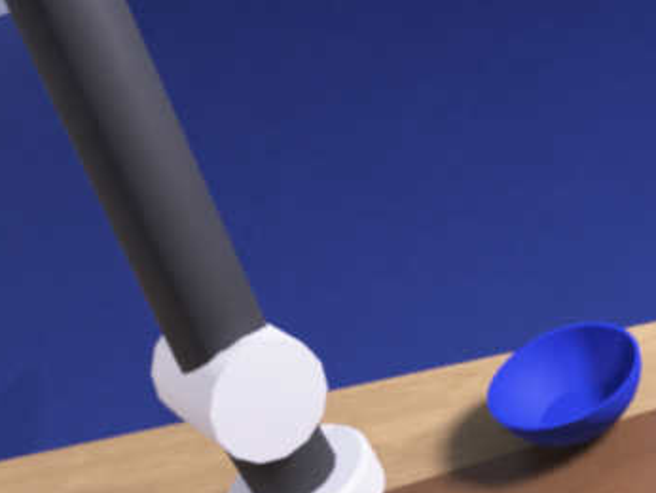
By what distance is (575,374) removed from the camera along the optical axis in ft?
3.90

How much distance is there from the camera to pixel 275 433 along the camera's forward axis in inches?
44.19

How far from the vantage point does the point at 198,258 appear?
1080mm

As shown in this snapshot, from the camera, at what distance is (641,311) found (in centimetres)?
292.2

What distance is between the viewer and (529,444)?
1.16m

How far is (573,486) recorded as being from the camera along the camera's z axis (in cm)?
110.3
